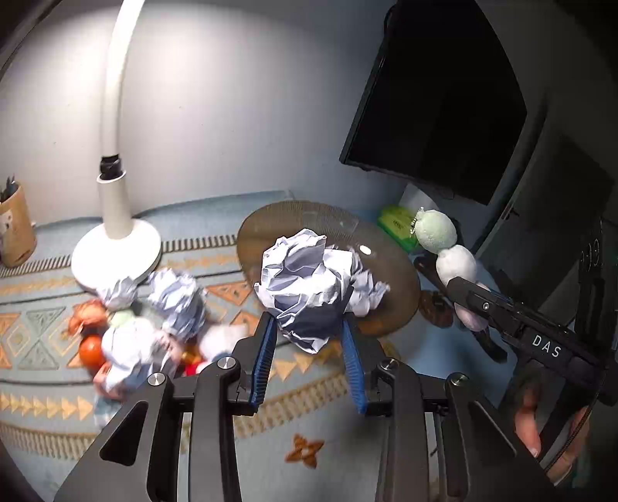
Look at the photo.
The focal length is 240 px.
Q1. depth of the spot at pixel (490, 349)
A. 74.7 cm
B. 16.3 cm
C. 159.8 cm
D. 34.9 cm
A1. D

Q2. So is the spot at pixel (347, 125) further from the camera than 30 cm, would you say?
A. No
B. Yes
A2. B

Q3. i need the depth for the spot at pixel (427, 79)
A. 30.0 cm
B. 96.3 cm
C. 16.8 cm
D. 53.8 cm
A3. A

